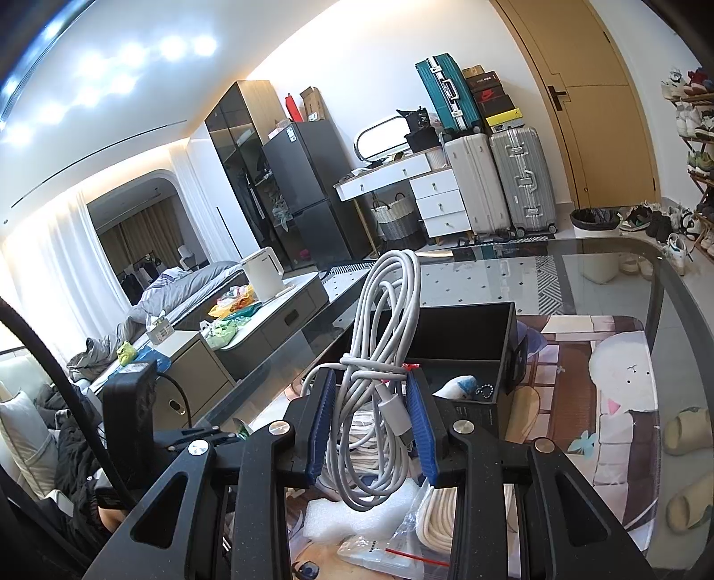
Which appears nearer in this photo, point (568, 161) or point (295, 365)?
point (295, 365)

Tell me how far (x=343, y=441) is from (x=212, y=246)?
12.934ft

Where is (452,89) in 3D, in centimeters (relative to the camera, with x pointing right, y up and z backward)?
(54.0, 145.5, -131.1)

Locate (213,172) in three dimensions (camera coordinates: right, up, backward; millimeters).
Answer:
(-1985, 1720, -2717)

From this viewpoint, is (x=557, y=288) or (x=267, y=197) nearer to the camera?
(x=557, y=288)

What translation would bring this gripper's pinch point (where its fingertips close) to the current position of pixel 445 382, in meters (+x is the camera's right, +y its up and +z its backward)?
(0.077, -0.040, -0.145)

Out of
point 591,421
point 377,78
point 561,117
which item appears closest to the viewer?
point 591,421

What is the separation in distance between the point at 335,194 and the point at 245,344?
1771mm

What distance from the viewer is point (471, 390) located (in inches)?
8.50

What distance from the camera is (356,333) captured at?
134mm

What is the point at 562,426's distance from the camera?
17.2 cm

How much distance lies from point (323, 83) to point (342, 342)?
2.842m

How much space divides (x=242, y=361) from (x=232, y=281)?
3.671ft

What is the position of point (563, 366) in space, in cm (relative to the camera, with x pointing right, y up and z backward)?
(19.4, -5.8, -22.2)

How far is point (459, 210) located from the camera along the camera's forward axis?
5.920 feet

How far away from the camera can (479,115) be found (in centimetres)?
137.8

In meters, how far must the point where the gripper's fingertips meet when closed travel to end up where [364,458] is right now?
0.109

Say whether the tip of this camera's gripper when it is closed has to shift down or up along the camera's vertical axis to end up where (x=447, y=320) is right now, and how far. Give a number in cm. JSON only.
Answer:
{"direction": "up", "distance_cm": 2.5}

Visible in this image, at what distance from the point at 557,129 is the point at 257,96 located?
2818 mm

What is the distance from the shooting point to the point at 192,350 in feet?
2.293

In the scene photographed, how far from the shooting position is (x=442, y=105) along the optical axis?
4.662ft

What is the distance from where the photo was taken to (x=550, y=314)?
0.301m

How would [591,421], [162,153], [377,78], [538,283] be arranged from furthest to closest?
1. [162,153]
2. [377,78]
3. [538,283]
4. [591,421]

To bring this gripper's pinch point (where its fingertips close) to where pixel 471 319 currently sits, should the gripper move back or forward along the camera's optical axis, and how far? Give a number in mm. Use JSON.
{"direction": "forward", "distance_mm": 129}

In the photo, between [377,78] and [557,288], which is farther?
[377,78]

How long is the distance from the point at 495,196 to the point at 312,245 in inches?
68.72

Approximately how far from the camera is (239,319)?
1.103 m
